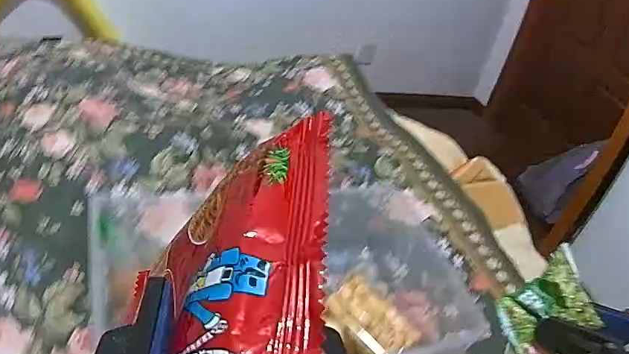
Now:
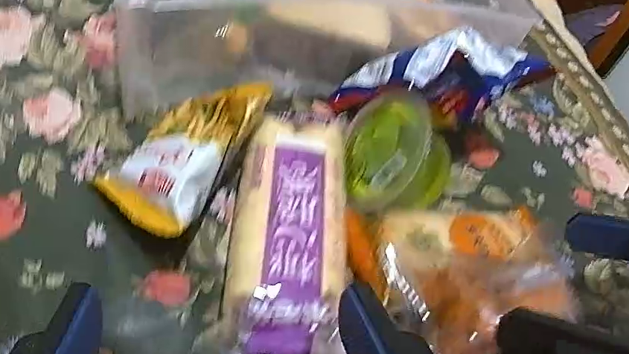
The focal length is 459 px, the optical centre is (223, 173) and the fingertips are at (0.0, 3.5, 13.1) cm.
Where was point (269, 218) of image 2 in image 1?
out of view
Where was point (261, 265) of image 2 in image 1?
out of view
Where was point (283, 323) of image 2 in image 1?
out of view
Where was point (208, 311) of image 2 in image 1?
out of view
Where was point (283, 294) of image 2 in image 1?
out of view
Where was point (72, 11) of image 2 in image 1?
[57, 324]
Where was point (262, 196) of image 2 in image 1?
out of view
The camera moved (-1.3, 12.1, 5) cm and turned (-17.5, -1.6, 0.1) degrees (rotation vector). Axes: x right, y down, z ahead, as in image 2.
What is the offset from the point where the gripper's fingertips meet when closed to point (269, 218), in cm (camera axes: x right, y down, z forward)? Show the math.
Match in image 1: out of view, so can't triangulate
Estimated depth ~ 17.2 cm
Right of the camera = (x - centre x) * depth / focal length = (269 - 223) * 17.2 / 459 = 1.7 cm
Down from the camera = (y - centre y) * depth / focal length = (218 - 173) * 17.2 / 459 = 1.7 cm
Offset = (right, down, depth) - fingertips = (1.7, 1.7, 17.2) - (0.0, 3.5, 13.1) = (1.7, -1.8, 4.1) cm
Would the fingertips close on that exact spot? no
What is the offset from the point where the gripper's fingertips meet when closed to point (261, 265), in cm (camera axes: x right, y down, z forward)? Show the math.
Match in image 1: out of view, so can't triangulate
Estimated depth ~ 15.9 cm
Right of the camera = (x - centre x) * depth / focal length = (261 - 223) * 15.9 / 459 = 1.3 cm
Down from the camera = (y - centre y) * depth / focal length = (265 - 173) * 15.9 / 459 = 3.2 cm
Offset = (right, down, depth) - fingertips = (1.3, 3.2, 15.9) - (0.0, 3.5, 13.1) = (1.3, -0.3, 2.8) cm
Would the fingertips close on that exact spot? no
